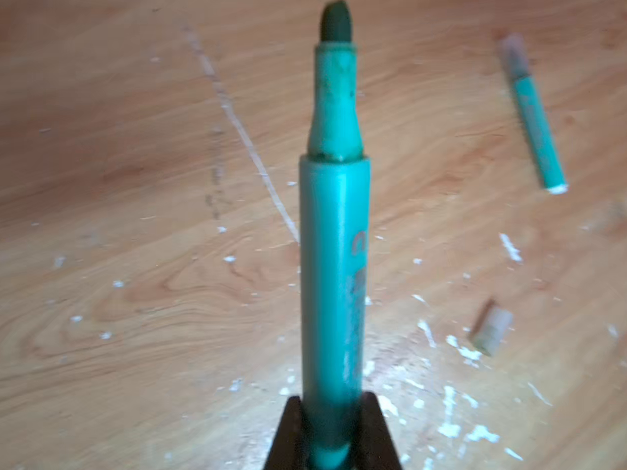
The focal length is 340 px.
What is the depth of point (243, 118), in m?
0.228
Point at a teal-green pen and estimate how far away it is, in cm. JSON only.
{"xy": [335, 168], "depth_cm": 6.4}
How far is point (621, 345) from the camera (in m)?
0.325
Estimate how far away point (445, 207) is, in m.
0.273
